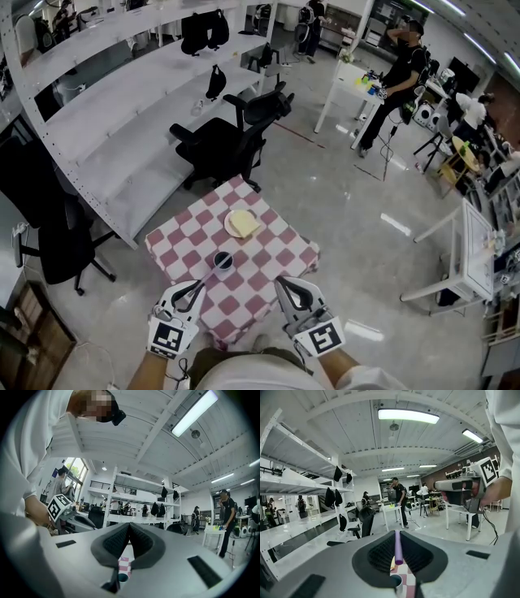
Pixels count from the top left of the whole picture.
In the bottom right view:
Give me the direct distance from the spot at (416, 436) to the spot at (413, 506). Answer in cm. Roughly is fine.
353cm

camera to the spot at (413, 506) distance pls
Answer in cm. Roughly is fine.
433cm

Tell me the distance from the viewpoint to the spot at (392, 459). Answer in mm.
3505mm

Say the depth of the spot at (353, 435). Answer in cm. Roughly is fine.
164cm

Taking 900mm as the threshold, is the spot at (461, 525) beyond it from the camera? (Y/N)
Y

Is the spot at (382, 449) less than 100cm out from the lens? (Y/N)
N

